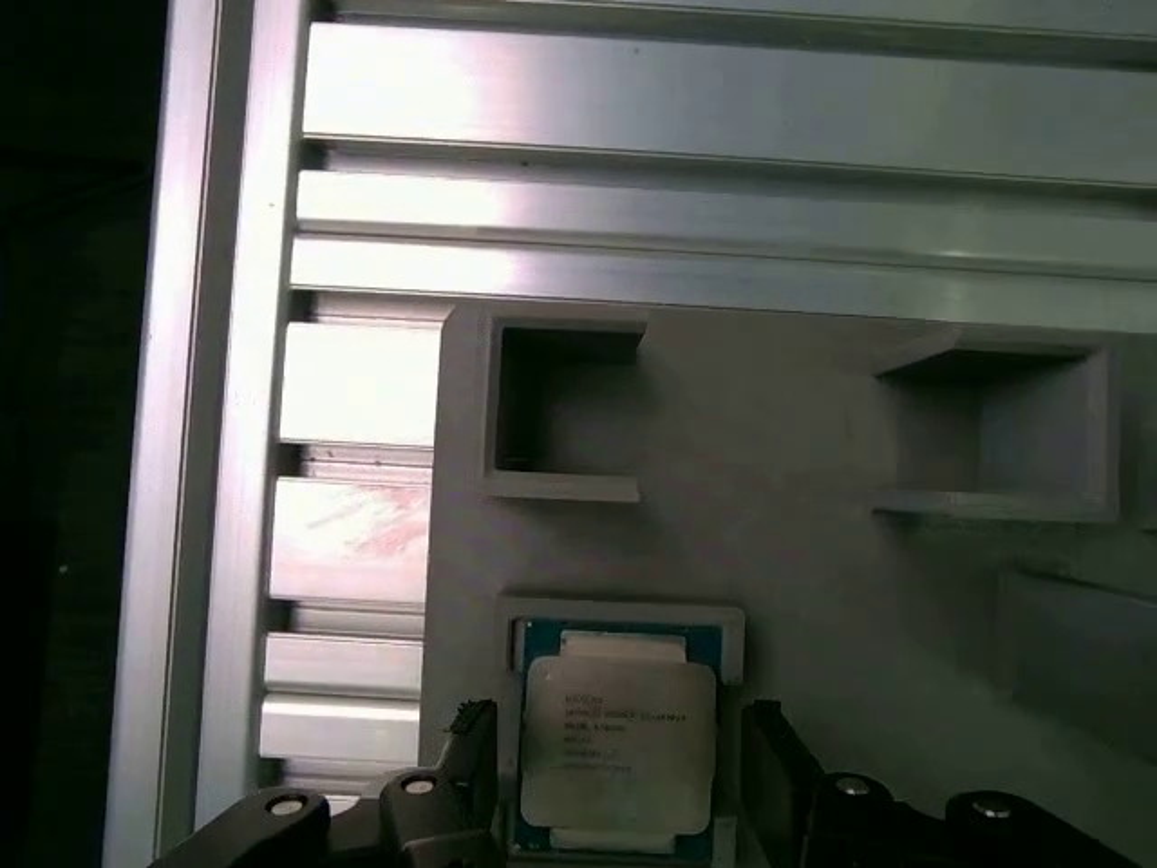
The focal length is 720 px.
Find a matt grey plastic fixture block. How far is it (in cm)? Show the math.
Position in the image: (1006, 415)
Endpoints: (895, 424), (1118, 424)
Apparent size = 1118 - 895 = 223 px
Physical size ≈ 4.7 cm
Depth = focal length * physical size / apparent size = 720 * 4.7 / 223 = 15.2 cm
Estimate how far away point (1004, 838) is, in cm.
9.9
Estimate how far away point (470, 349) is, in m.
0.179
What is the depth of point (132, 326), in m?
1.018
